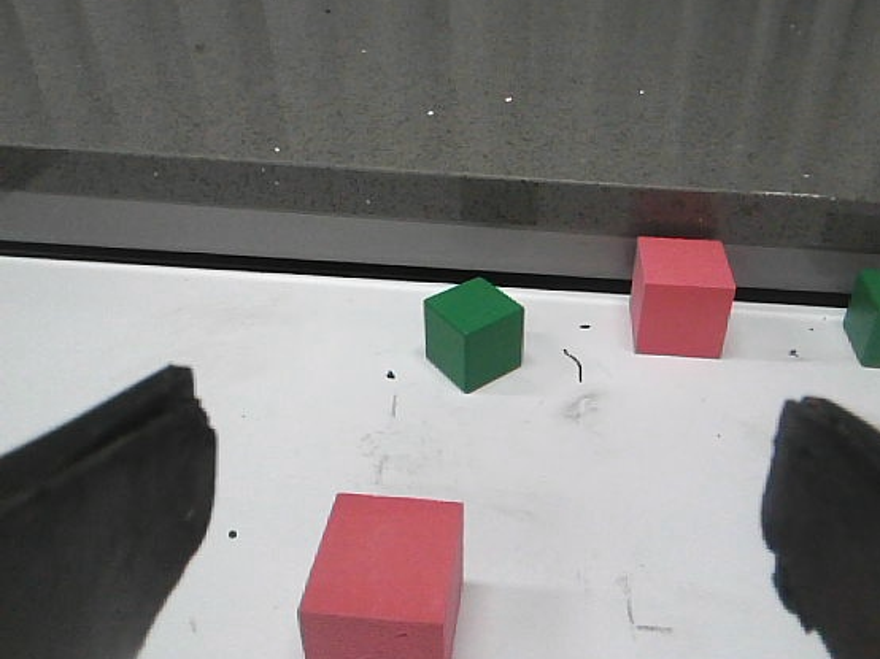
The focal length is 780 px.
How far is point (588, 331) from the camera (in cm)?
55.8
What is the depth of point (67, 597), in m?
0.07
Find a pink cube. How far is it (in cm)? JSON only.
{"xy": [683, 281], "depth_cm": 50.9}
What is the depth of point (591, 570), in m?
0.39
